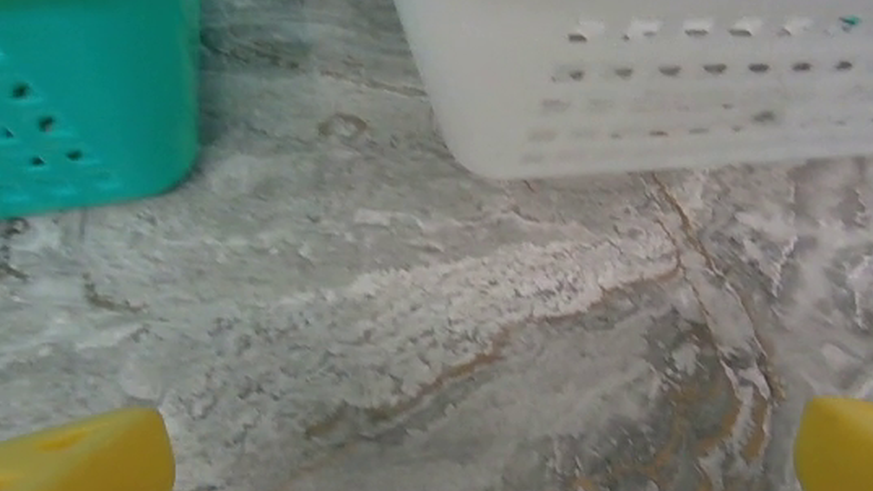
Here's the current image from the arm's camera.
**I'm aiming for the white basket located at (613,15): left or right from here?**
Right.

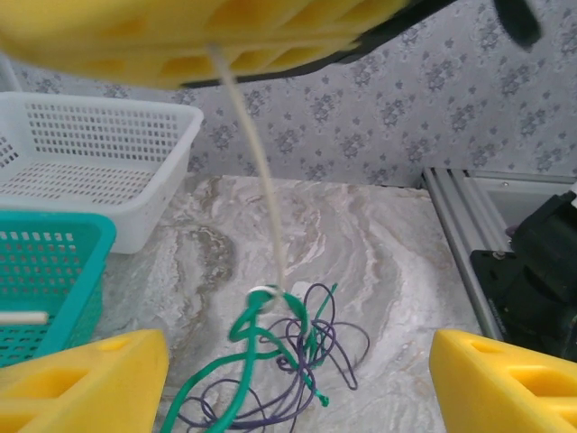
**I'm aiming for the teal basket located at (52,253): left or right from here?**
Left.

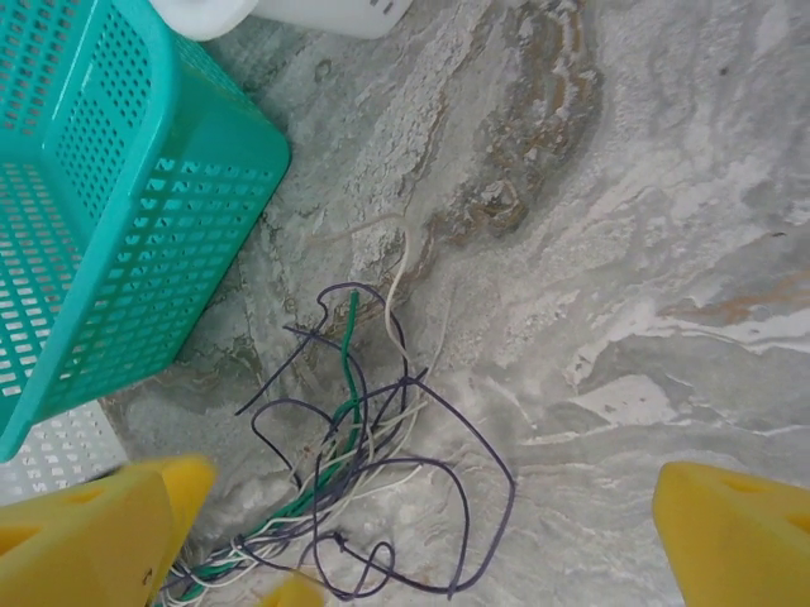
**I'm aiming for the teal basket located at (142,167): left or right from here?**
Left.

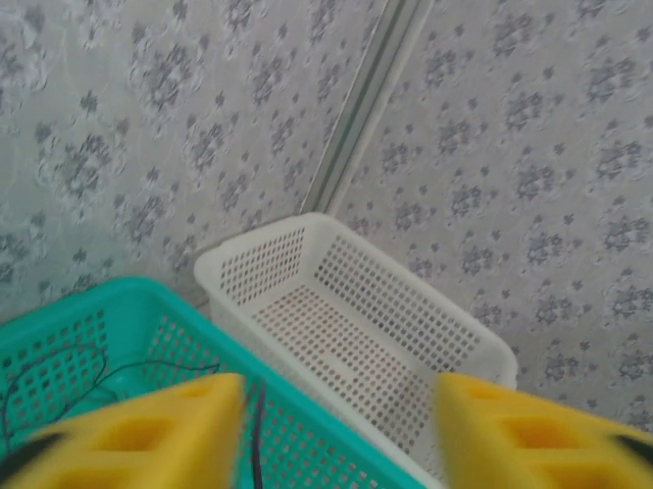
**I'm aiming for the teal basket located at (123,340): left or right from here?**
Left.

